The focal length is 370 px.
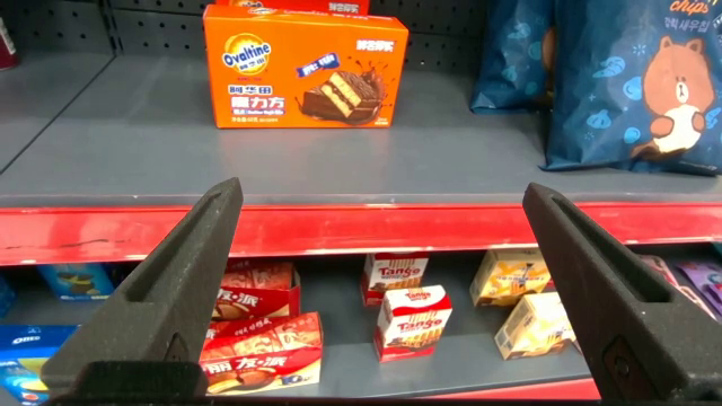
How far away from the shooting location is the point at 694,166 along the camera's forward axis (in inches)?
13.77

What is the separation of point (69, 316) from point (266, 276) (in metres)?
0.304

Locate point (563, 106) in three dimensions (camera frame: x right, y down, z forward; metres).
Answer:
(0.198, -0.090, 0.352)

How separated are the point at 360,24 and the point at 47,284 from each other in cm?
63.0

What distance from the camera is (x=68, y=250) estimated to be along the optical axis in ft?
0.827

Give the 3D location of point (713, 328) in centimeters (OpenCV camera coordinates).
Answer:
(6.8, 2.5, 6.9)

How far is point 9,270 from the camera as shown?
0.573m

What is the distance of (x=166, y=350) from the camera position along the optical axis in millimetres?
70

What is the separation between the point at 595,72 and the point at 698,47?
95 mm

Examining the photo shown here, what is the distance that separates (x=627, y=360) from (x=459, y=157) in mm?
298

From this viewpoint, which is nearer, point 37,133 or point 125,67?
point 37,133

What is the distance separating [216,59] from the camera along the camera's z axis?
0.985 feet

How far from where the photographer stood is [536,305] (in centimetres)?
54.9

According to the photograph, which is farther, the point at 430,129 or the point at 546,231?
the point at 430,129

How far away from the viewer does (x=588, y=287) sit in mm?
87

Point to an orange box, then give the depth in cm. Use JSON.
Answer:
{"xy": [302, 67], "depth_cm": 32.3}

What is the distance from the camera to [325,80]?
33.7 centimetres

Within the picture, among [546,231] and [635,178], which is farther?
[635,178]
